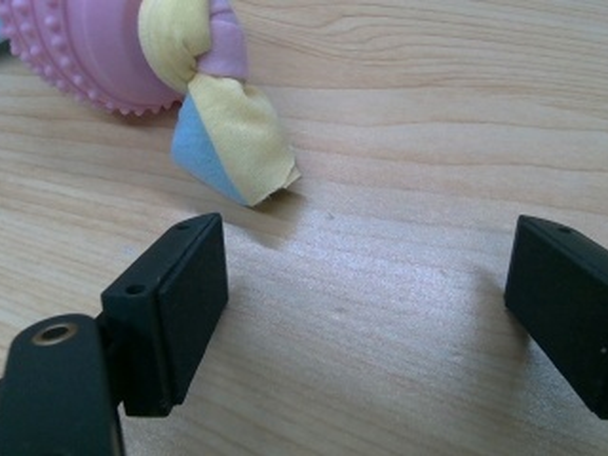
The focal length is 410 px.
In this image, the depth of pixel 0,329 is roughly ten centimetres.
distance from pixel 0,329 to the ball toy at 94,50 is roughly seven centimetres
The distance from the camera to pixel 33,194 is twelve centimetres.
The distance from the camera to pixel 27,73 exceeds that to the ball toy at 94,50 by five centimetres.
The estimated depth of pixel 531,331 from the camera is eight centimetres.
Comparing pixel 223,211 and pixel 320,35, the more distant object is pixel 320,35.
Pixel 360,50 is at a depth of fifteen centimetres.
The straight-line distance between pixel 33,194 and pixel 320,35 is eleven centimetres.
